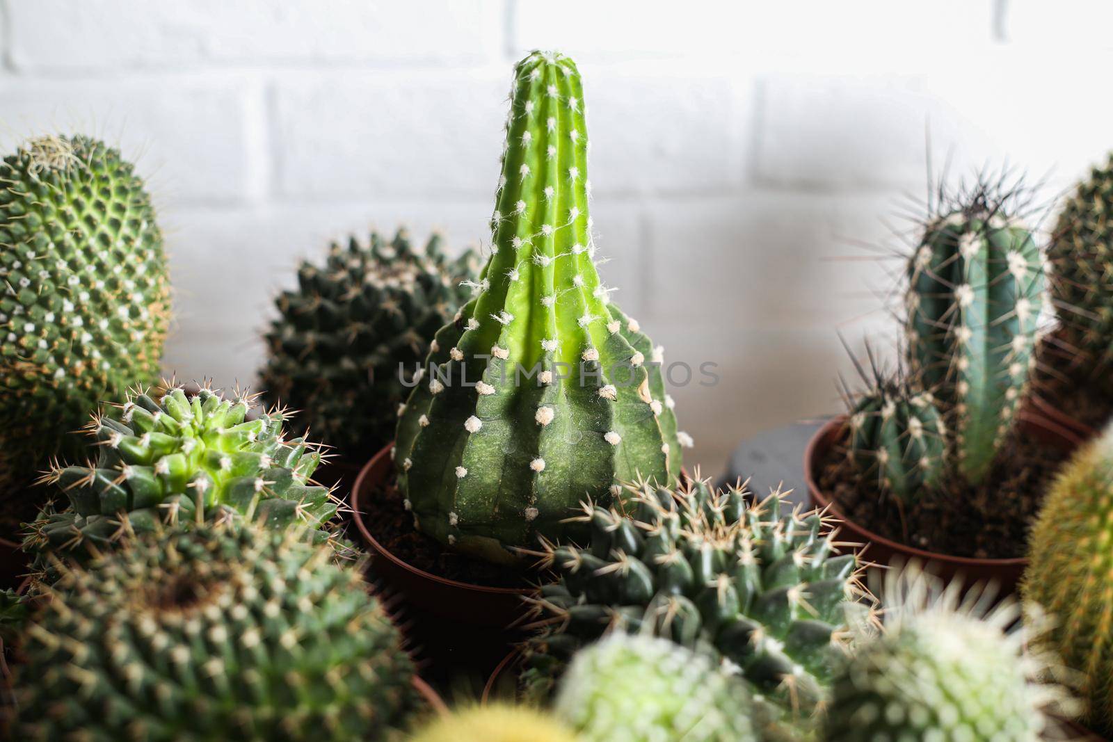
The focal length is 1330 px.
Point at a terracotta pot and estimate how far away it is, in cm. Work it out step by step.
Pixel: (910, 553)
Opposite edges: (812, 504), (1073, 448)
Apparent size = √((1073 - 812)² + (504 - 448)²) = 267 px
Real size ≈ 8.1 cm
Depth = focal length · real size / apparent size = 1330 · 8.1 / 267 = 40.3 cm
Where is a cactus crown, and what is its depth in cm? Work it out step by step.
Pixel: (533, 355)
Opposite edges: (502, 560), (565, 57)
Apparent size = √((565 - 502)² + (560 - 57)²) = 507 px
Real size ≈ 13.3 cm
Depth = focal length · real size / apparent size = 1330 · 13.3 / 507 = 34.9 cm
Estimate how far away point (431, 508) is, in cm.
36.3
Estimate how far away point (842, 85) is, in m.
0.52
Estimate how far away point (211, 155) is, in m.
0.52
